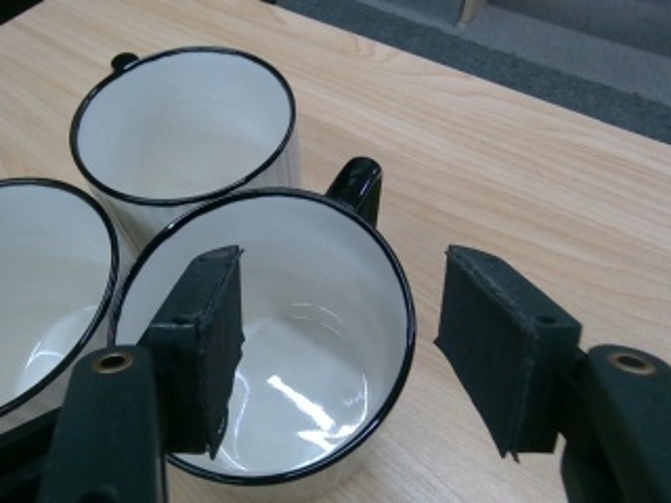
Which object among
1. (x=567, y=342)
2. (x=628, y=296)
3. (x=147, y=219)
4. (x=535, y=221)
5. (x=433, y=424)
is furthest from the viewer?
(x=535, y=221)

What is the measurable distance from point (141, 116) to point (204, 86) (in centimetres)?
3.1

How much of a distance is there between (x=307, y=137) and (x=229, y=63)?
109mm

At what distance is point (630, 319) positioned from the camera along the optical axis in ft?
0.75

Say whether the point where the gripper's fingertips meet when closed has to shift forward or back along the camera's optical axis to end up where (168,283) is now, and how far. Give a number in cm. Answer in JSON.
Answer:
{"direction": "forward", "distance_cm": 3.0}

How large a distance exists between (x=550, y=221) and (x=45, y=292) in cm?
25.7

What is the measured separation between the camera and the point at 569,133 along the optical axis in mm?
299

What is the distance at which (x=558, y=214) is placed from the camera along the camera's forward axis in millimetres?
264

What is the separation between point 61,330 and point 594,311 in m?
0.26

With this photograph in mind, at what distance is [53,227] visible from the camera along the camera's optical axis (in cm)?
16.0

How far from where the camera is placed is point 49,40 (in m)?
0.36

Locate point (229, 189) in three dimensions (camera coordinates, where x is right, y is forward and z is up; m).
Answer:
(-0.036, 0.151, 0.021)

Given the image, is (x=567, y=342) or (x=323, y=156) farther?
(x=323, y=156)

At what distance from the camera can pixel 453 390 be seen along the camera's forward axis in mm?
211

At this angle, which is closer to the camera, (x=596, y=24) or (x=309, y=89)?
(x=309, y=89)

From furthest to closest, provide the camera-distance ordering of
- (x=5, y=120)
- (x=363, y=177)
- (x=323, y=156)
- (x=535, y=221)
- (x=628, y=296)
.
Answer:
(x=5, y=120) > (x=323, y=156) > (x=535, y=221) > (x=628, y=296) > (x=363, y=177)

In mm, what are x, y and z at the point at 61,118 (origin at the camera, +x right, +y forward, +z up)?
(-196, 311, 95)

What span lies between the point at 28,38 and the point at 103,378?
1.408 ft

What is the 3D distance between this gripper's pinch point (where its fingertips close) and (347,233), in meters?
0.04

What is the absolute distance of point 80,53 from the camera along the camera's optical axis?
1.160 ft

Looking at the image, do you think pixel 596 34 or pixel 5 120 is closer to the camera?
pixel 5 120

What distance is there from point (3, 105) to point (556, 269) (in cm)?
38.9

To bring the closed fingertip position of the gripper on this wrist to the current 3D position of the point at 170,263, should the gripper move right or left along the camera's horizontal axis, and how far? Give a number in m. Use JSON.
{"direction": "left", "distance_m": 0.054}

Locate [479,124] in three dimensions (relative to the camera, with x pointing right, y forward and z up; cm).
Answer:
(9.3, 30.4, 8.3)

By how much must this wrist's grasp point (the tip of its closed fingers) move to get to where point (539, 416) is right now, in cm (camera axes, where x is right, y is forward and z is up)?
(3.2, -3.7, -2.0)

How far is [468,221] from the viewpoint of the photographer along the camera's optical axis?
262 mm

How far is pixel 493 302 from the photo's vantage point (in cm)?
8.2
